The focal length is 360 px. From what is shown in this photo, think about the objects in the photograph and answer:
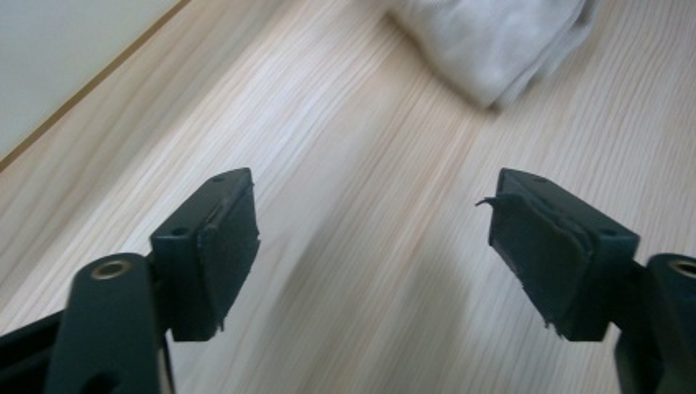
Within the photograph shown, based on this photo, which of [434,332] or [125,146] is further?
[125,146]

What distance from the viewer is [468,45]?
0.485 ft

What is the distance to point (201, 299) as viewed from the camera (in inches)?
2.82

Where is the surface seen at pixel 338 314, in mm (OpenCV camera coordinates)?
(-3, 38, 116)

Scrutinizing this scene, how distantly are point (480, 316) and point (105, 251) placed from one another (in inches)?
5.14

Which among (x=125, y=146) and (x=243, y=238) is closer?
(x=243, y=238)

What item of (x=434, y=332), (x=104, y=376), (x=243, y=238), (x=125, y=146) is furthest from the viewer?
(x=125, y=146)

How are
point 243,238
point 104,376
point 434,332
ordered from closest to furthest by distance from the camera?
point 104,376
point 243,238
point 434,332

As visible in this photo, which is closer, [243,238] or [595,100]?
[243,238]

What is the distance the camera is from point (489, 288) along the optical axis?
0.12 m

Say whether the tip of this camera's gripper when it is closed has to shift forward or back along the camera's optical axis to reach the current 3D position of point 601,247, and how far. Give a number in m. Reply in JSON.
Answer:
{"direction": "back", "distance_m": 0.050}

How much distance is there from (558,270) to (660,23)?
0.16 metres

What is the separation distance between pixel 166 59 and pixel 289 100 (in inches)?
2.38

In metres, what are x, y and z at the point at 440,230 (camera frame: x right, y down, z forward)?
(0.033, 0.012, 0.126)

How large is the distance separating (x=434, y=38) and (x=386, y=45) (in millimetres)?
21

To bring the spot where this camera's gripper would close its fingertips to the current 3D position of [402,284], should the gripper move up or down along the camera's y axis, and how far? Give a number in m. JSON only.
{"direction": "down", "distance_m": 0.027}

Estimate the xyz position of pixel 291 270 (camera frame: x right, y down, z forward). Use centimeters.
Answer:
(-1.9, 2.5, 12.2)

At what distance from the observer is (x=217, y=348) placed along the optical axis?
0.11m

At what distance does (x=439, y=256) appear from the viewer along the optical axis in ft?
0.40

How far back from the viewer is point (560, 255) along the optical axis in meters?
0.07

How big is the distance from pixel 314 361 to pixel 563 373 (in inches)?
3.04

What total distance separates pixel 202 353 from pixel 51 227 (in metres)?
0.07

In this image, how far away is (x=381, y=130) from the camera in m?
0.14

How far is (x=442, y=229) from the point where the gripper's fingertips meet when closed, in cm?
2.9

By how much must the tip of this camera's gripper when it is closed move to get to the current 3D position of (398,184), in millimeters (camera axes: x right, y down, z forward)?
(9, -7, 21)

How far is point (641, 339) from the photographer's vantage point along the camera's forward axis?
60mm

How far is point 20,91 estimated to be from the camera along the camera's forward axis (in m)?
0.13
